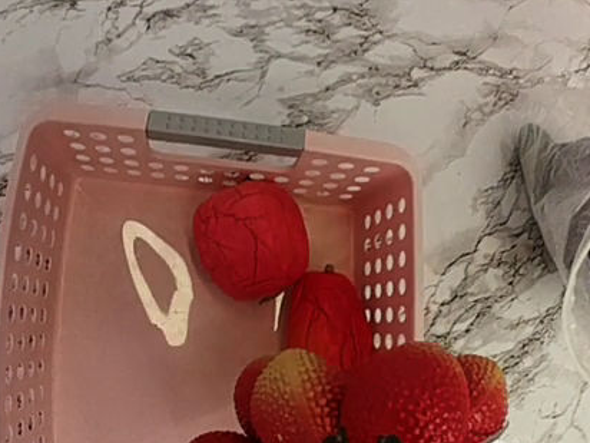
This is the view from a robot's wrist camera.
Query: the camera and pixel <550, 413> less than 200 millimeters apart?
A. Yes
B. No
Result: B. No
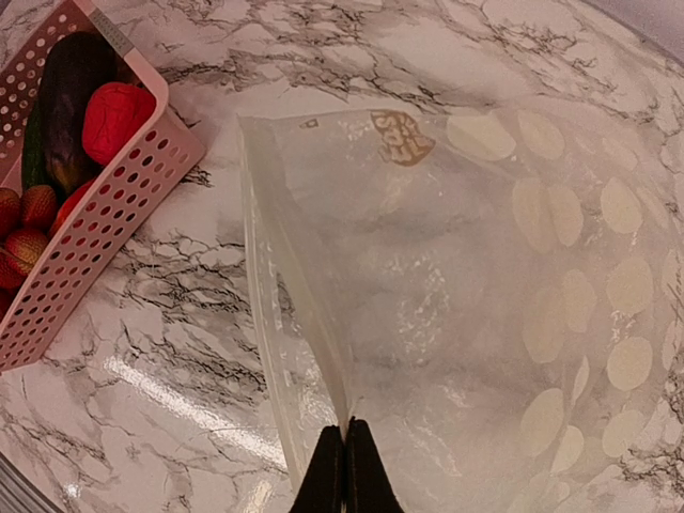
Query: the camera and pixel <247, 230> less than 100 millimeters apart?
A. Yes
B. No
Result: B. No
